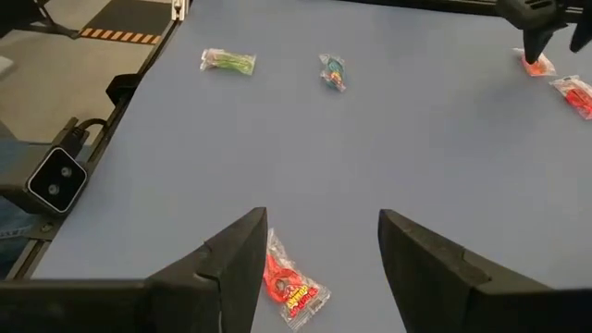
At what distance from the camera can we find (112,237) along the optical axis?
0.246 meters

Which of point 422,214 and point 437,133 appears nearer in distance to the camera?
point 422,214

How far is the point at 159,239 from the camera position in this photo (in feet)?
0.814

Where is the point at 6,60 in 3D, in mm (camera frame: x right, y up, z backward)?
(-1557, 574, -1591)

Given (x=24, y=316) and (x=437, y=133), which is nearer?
(x=24, y=316)

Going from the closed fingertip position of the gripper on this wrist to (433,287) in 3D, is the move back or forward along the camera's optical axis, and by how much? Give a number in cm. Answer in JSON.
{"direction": "back", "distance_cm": 3.8}

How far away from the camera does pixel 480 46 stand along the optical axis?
0.445 meters

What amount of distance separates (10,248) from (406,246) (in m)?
0.312

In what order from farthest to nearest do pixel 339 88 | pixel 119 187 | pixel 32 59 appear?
pixel 32 59 > pixel 339 88 > pixel 119 187

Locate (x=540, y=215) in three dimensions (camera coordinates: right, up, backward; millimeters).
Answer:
(230, -46, -282)

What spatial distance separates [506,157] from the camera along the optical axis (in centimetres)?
32.2

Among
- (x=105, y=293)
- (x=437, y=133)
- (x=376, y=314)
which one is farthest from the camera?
(x=437, y=133)

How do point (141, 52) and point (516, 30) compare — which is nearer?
point (516, 30)

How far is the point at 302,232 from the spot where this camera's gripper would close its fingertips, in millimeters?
154

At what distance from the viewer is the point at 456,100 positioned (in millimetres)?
372

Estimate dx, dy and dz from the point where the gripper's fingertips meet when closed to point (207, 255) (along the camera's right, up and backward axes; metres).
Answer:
(-0.031, -0.001, 0.041)

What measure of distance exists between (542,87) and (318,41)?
0.309 metres

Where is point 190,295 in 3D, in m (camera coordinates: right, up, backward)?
(-0.016, -0.019, -0.045)

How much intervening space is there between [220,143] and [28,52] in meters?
2.070

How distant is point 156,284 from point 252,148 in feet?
0.908

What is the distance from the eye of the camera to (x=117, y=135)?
31.0 cm

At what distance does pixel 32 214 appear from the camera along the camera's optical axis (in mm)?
240

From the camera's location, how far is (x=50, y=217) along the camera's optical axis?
0.247 m

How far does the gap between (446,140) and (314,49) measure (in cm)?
21.3

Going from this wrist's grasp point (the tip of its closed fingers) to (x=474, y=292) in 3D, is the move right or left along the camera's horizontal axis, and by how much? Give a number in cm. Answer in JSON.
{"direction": "right", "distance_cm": 2.4}

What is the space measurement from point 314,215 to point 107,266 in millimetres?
171

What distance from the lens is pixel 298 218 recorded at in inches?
10.46
